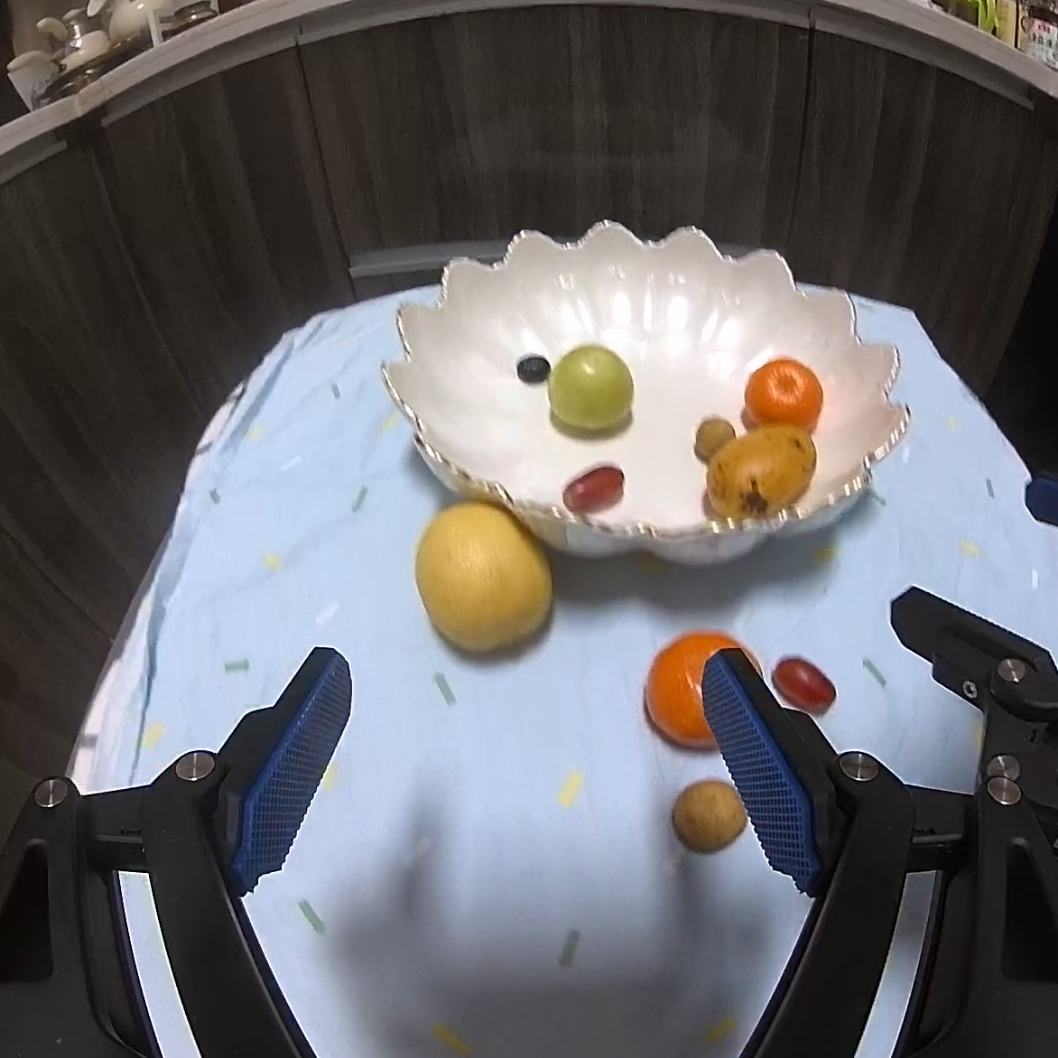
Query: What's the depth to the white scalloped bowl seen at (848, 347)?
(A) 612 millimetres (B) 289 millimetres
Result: (B) 289 millimetres
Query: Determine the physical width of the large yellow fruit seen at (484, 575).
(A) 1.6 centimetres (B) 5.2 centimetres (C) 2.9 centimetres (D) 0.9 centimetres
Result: (B) 5.2 centimetres
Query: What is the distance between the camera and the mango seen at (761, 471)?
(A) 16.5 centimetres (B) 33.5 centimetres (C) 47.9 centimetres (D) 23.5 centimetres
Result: (D) 23.5 centimetres
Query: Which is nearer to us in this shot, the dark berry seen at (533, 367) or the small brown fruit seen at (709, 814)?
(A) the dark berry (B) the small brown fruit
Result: (B) the small brown fruit
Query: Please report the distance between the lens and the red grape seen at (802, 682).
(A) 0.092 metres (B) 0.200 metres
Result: (B) 0.200 metres
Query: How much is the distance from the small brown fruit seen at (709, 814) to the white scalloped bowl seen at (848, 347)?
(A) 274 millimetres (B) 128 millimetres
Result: (A) 274 millimetres
